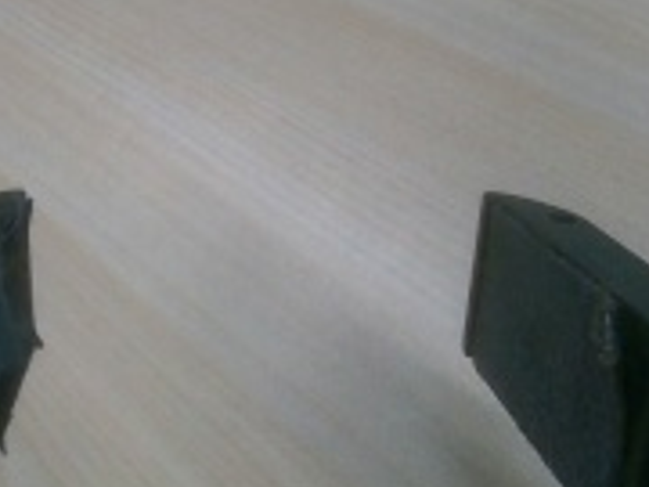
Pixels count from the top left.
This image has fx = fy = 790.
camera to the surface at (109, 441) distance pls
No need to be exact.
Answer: roughly 14 centimetres
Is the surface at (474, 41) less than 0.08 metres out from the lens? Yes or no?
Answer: no
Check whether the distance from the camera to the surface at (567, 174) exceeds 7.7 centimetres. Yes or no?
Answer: yes
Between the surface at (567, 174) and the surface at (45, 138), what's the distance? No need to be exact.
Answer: roughly 11 centimetres
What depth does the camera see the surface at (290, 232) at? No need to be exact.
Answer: roughly 16 centimetres
